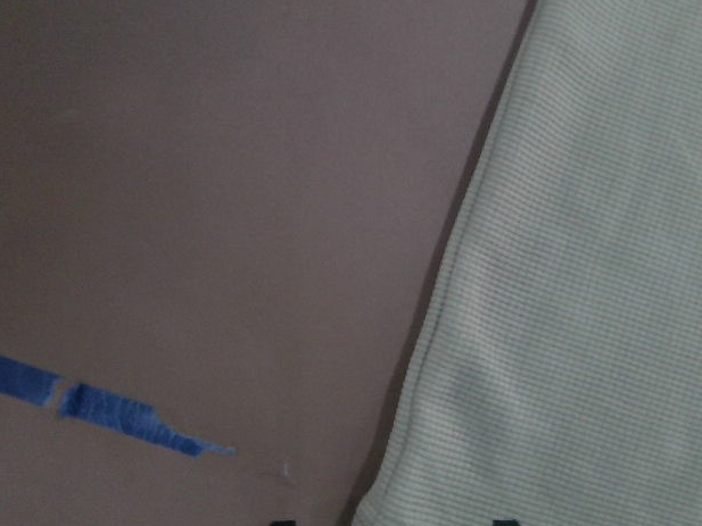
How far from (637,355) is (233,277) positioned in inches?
5.10

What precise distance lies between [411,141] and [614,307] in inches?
3.31

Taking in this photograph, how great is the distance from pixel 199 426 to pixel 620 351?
5.22 inches

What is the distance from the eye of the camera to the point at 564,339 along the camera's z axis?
0.167 meters

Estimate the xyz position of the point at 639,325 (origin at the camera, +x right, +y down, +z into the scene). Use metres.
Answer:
(0.093, 0.020, 0.169)

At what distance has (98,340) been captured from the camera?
15.5 cm

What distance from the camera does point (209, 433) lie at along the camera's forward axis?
0.157 m

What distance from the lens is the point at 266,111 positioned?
16.2 centimetres

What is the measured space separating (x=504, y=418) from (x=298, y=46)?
132 millimetres

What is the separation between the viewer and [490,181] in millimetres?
166

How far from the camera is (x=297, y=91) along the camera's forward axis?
0.534 ft

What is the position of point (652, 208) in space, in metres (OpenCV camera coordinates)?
(0.098, -0.018, 0.171)

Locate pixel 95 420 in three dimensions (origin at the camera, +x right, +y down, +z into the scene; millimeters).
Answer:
(-74, 46, 154)

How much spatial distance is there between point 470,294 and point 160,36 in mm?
123

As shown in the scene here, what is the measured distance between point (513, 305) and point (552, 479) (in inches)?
2.18

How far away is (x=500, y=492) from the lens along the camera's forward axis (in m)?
0.162

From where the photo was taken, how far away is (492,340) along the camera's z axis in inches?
6.48

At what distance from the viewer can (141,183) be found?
6.21 inches
